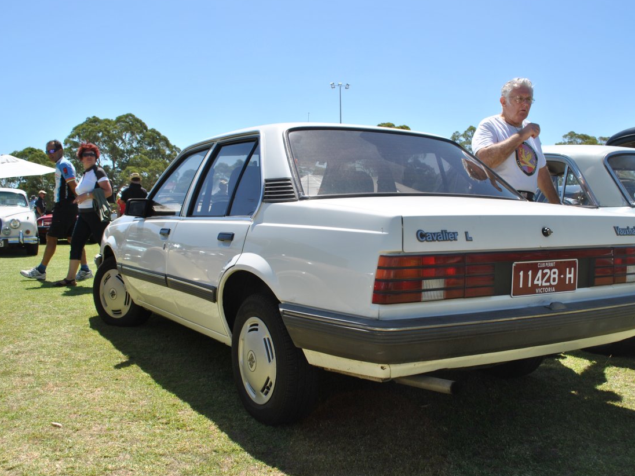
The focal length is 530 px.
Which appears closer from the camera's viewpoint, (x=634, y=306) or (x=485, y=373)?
(x=634, y=306)

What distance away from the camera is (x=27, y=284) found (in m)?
7.10

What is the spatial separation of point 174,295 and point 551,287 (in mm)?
2344

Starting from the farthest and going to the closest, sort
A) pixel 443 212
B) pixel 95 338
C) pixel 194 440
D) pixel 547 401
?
pixel 95 338 > pixel 547 401 > pixel 194 440 > pixel 443 212

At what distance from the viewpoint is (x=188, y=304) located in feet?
11.2

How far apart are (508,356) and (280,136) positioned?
1598 millimetres

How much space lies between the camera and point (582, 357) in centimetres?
396

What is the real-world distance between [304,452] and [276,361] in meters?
0.43

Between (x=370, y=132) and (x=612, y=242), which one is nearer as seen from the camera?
(x=612, y=242)

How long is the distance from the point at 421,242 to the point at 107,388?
2.22m

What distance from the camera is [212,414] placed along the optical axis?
9.34 ft

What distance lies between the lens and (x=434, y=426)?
267cm

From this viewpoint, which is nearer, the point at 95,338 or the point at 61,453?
the point at 61,453

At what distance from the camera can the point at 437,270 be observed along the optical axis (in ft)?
6.82

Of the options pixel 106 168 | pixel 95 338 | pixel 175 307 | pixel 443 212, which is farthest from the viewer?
pixel 106 168

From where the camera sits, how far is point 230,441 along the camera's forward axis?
8.30ft

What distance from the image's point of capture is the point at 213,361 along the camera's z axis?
12.4 ft

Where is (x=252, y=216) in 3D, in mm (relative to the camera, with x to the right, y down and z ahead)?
(-333, -109, 2777)

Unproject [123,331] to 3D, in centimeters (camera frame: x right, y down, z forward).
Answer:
(-167, 80, 465)

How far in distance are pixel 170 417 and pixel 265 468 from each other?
2.51 ft

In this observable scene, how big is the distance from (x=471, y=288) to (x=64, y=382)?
258 centimetres

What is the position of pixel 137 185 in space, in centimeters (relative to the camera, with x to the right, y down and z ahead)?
(-349, -103, 1048)

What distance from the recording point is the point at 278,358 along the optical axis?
2489 mm
